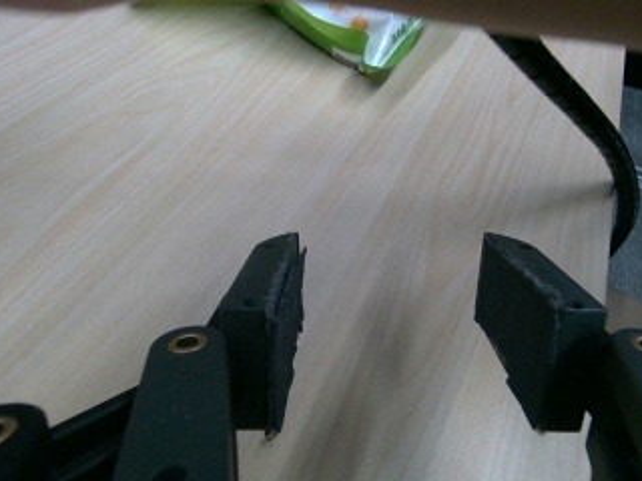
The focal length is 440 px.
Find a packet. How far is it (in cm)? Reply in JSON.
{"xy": [366, 35], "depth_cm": 25.1}
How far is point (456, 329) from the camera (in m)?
0.172
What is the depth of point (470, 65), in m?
0.292
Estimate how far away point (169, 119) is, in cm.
22.9
